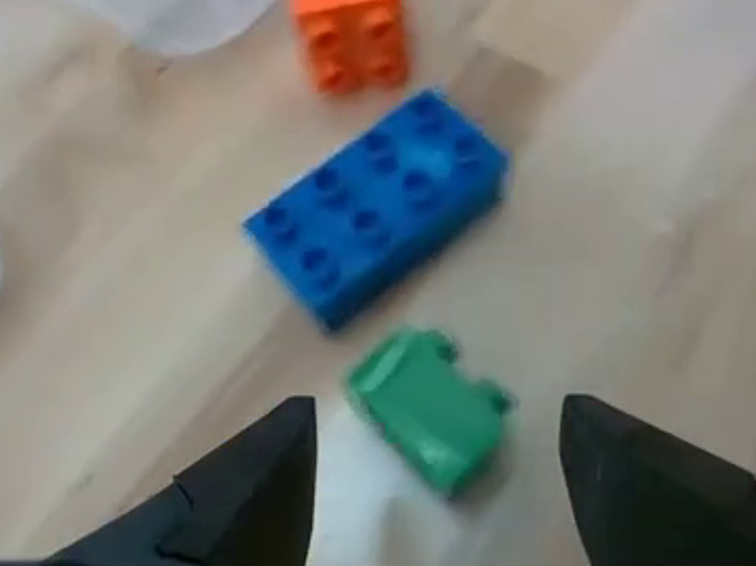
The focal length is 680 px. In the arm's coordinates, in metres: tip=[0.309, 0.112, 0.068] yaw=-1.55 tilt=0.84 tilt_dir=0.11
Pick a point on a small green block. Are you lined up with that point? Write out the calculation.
Small green block: pixel (427, 415)
Where the gripper would land if lowered straight down: (440, 478)
Offset right in the image ≈ -0.002 m
Offset up in the image ≈ 0.012 m
Image right, in the arm's axes = (cos(yaw), sin(yaw)) = (cos(-1.55), sin(-1.55)) = (0.021, -1.000)
Image up, in the arm's axes = (-sin(yaw), cos(yaw)) = (1.000, 0.021)
Move = offset right * image right + offset up * image up = -0.002 * (0.021, -1.000) + 0.012 * (1.000, 0.021) = (0.012, 0.002) m
New position = tip + move = (0.309, 0.112) + (0.012, 0.002) = (0.321, 0.114) m
Length of the move = sqrt(0.012^2 + 0.002^2) = 0.012 m
Lined up (within 0.02 m)? 0.012 < 0.02, so yes
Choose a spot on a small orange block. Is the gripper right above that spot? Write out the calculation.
Small orange block: pixel (350, 15)
Where the gripper would land if lowered straight down: (440, 478)
Offset right in the image ≈ -0.018 m
Offset up in the image ≈ 0.124 m
Image right, in the arm's axes = (cos(yaw), sin(yaw)) = (cos(-1.55), sin(-1.55)) = (0.021, -1.000)
Image up, in the arm's axes = (-sin(yaw), cos(yaw)) = (1.000, 0.021)
Move = offset right * image right + offset up * image up = -0.018 * (0.021, -1.000) + 0.124 * (1.000, 0.021) = (0.124, 0.021) m
New position = tip + move = (0.309, 0.112) + (0.124, 0.021) = (0.433, 0.133) m
Length of the move = sqrt(0.124^2 + 0.021^2) = 0.126 m
Lined up (within 0.02 m)? 0.126 >= 0.02, so no
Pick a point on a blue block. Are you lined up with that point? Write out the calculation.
Blue block: pixel (380, 202)
Where the gripper would land if lowered straight down: (440, 478)
Offset right in the image ≈ -0.013 m
Offset up in the image ≈ 0.071 m
Image right, in the arm's axes = (cos(yaw), sin(yaw)) = (cos(-1.55), sin(-1.55)) = (0.021, -1.000)
Image up, in the arm's axes = (-sin(yaw), cos(yaw)) = (1.000, 0.021)
Move = offset right * image right + offset up * image up = -0.013 * (0.021, -1.000) + 0.071 * (1.000, 0.021) = (0.071, 0.014) m
New position = tip + move = (0.309, 0.112) + (0.071, 0.014) = (0.380, 0.126) m
Length of the move = sqrt(0.071^2 + 0.014^2) = 0.072 m
Lined up (within 0.02 m)? 0.072 >= 0.02, so no
